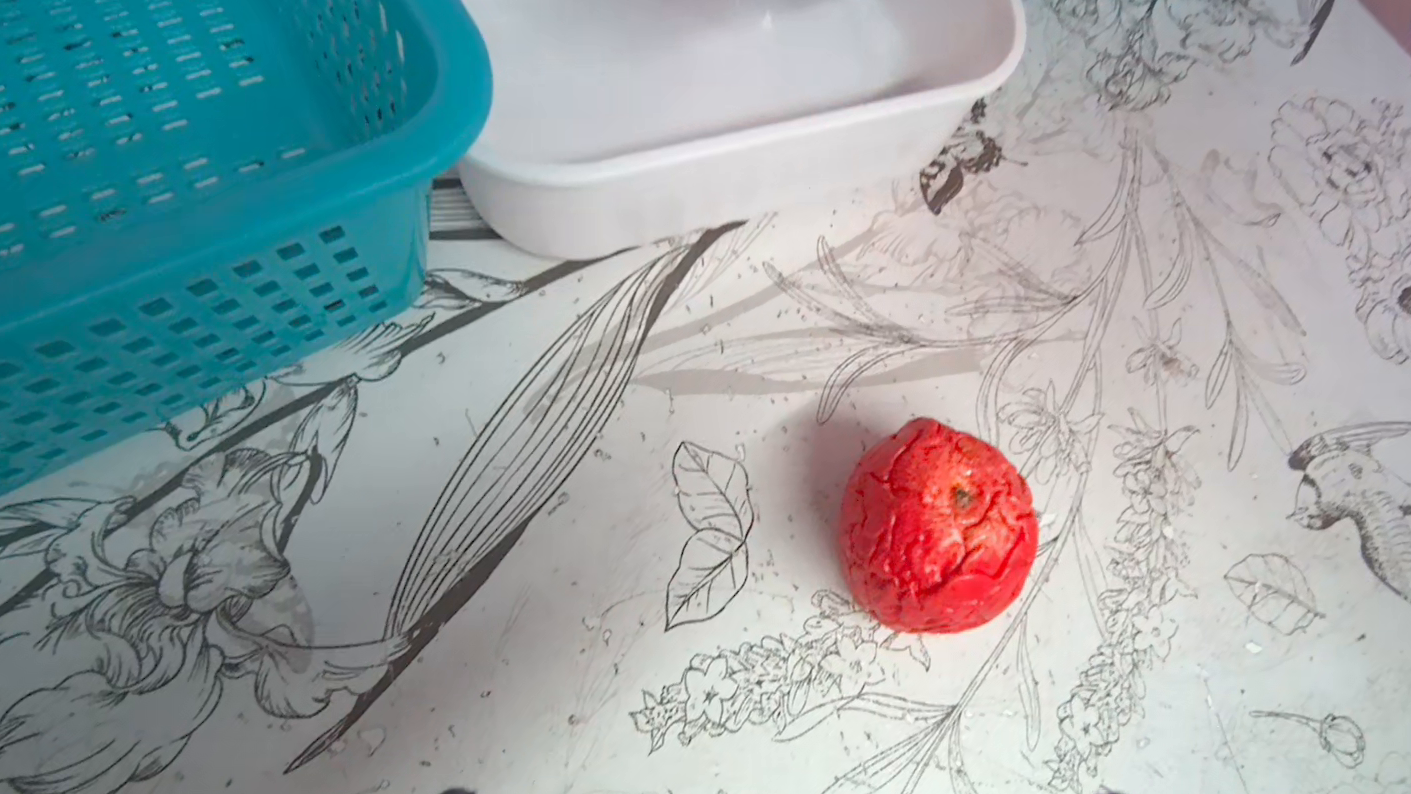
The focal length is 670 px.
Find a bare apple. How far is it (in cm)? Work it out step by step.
Location: (939, 526)
Endpoints: (897, 630), (976, 438)
Apparent size = sqrt((976 - 897)^2 + (630 - 438)^2) = 208 px
True size: about 6.4 cm
Depth = focal length * true size / apparent size = 670 * 6.4 / 208 = 20.6 cm
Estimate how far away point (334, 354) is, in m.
0.242
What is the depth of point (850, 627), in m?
0.252
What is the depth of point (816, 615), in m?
0.250
